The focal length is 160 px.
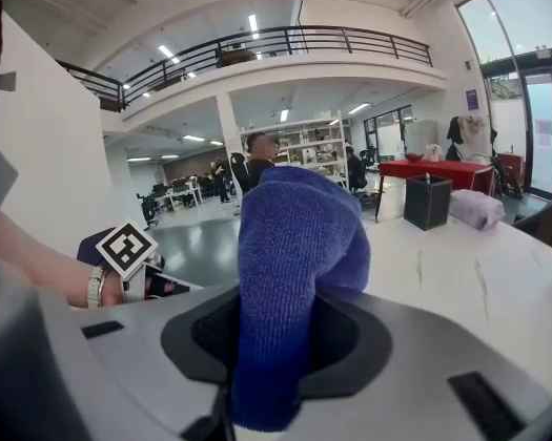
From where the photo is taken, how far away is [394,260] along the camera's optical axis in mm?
274

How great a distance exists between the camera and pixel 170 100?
224.5 centimetres

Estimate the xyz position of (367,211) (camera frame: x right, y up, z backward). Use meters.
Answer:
(1.396, 0.115, -2.224)

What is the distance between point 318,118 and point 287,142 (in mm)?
758

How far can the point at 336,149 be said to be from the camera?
2.934 metres

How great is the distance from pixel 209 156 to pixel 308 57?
488.4 cm

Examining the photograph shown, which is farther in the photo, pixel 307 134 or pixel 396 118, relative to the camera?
pixel 396 118

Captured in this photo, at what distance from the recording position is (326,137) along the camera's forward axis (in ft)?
9.309

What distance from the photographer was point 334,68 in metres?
2.084

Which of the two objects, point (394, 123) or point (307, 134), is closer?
point (307, 134)

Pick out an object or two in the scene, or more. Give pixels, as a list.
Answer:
- cloth [301, 249]

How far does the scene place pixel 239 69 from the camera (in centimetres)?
203.4

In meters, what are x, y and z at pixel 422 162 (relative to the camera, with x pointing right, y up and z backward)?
(1.626, 0.604, -1.304)

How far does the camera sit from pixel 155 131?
132.80 inches

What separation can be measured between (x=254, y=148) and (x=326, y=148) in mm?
2183

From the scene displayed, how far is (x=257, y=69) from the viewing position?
2.067m

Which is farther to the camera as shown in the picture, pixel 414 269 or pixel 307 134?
pixel 307 134

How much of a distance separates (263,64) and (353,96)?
3.121 meters
